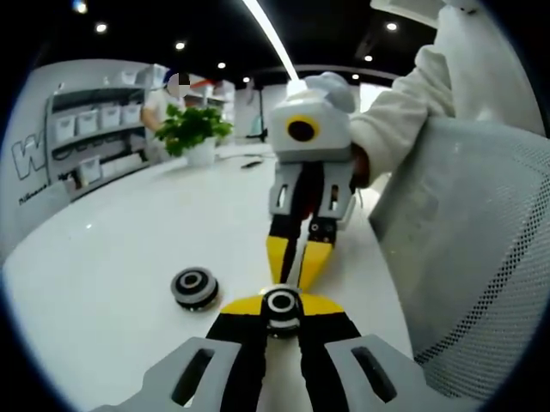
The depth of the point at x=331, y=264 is 18.0cm.
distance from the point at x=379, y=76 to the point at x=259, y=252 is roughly 578.7cm
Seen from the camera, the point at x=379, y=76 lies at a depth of 351.9cm.
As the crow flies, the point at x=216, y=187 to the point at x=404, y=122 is 42.4cm.
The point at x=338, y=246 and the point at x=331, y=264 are 3.6cm apart.
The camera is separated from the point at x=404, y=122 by 19.3cm.
